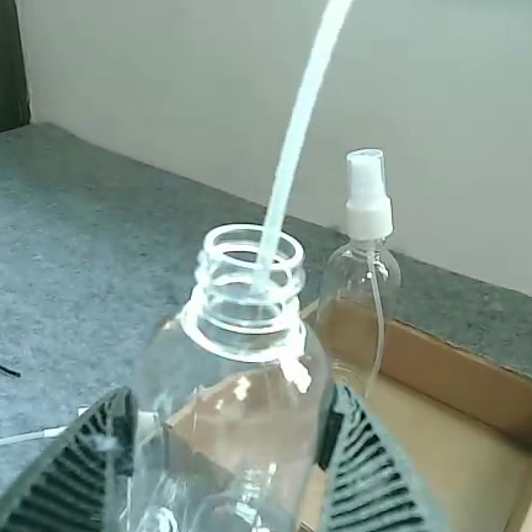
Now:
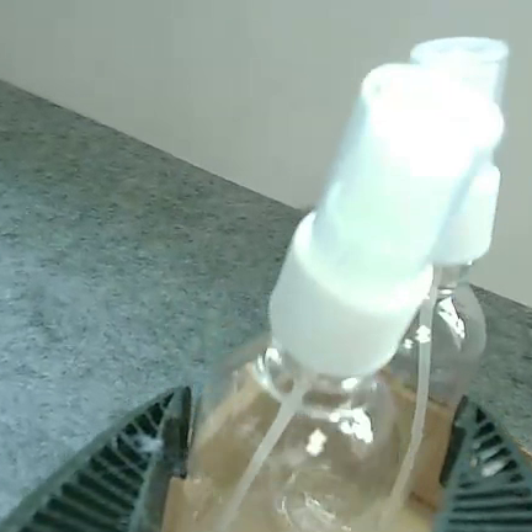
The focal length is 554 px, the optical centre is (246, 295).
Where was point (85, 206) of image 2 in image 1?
[184, 234]
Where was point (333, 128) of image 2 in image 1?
[346, 171]
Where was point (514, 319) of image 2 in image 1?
[475, 290]
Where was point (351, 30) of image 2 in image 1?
[353, 108]
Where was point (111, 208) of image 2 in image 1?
[203, 234]
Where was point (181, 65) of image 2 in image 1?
[240, 135]
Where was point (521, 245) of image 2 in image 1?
[477, 241]
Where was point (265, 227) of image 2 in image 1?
[304, 240]
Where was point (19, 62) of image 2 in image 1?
[122, 137]
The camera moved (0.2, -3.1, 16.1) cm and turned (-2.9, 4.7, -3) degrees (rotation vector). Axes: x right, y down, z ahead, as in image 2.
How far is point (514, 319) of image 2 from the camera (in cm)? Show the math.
Match in image 1: (475, 290)
Lens distortion: small
Without the rotation = (475, 290) rotated by (2.9, -4.7, 3) degrees = (424, 273)
Parallax in x = 424 − 514 = -90 px
Pixels from centre = 424 − 246 = 178 px
Depth = (focal length × move right − pixels from centre × move ahead) ÷ parallax = (554 × 0.2 − 178 × 16.1) ÷ (-90) = (110.8 − 2865.8) ÷ (-90) = -2755 ÷ (-90) = 30.6 cm
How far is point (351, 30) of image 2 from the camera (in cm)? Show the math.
Match in image 1: (353, 108)
Lens distortion: small
Without the rotation = (353, 108) rotated by (2.9, -4.7, 3) degrees = (318, 84)
Parallax in y = 84 − 30 = 54 px
Pixels from centre = 84 − 295 = -211 px
Depth = (focal length × move down − pixels from centre × move ahead) ÷ parallax = (554 × (-3.1) − (-211) × 16.1) ÷ 54 = (-1717.4 − (-3397.1)) ÷ 54 = 1679.7 ÷ 54 = 31.1 cm
